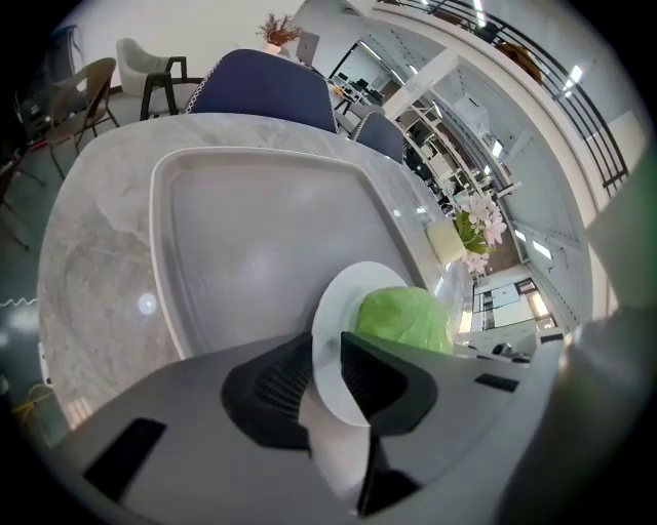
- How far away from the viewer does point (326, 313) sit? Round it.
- Point (326, 313) sits about 5 inches away.
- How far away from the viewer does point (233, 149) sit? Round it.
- Point (233, 149) sits about 5 inches away.
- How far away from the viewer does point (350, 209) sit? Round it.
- Point (350, 209) sits about 8 inches away.
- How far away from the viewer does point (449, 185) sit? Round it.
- Point (449, 185) sits about 73 inches away.
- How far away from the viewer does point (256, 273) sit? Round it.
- Point (256, 273) sits about 4 inches away.
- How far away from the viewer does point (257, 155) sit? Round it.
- Point (257, 155) sits about 5 inches away.
